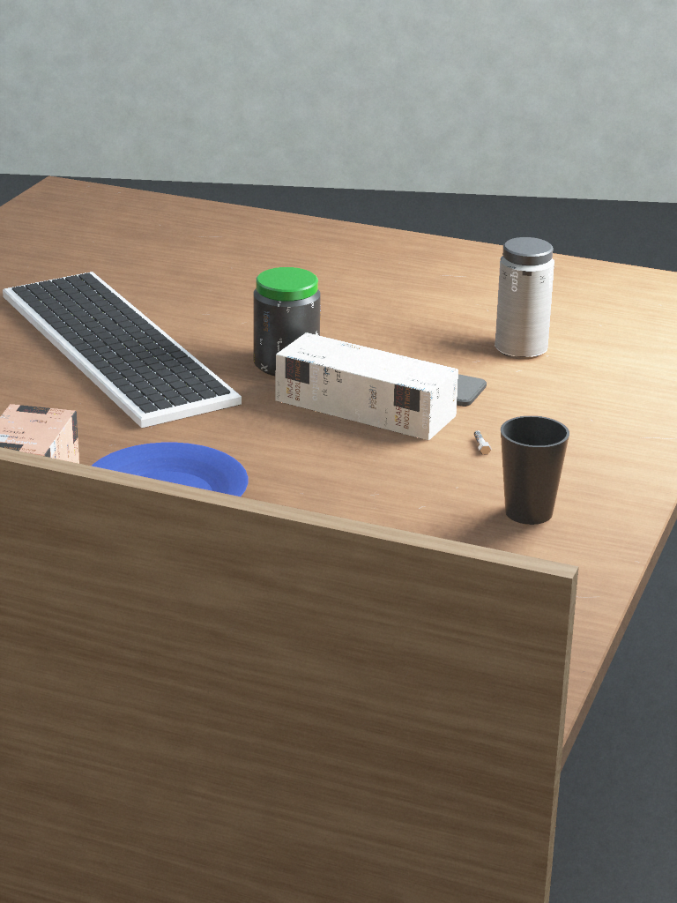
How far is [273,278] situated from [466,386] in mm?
268

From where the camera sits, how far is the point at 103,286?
2.49m

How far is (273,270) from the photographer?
2290 mm

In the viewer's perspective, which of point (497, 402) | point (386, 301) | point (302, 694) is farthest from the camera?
point (386, 301)

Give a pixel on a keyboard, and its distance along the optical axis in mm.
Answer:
[121, 350], 2312 mm

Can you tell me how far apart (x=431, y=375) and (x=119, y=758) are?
639mm

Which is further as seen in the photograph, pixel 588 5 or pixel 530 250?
pixel 588 5

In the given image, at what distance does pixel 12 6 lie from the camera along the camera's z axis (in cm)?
526.4

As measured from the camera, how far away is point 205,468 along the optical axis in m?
2.06

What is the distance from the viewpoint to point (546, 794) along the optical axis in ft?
5.19

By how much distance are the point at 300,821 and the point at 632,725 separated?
5.048 feet

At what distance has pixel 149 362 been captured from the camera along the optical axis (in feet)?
7.49

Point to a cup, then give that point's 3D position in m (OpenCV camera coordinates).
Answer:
[531, 466], at (0.200, 0.016, 1.942)

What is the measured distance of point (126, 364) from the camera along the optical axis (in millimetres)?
2276

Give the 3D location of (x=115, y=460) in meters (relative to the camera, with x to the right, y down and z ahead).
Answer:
(-0.244, 0.010, 2.059)

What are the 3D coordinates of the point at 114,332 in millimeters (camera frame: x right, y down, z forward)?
(-282, -149, 2358)

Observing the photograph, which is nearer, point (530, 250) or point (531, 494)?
point (531, 494)

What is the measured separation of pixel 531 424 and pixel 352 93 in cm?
345.7

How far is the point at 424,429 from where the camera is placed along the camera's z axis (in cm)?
214.4
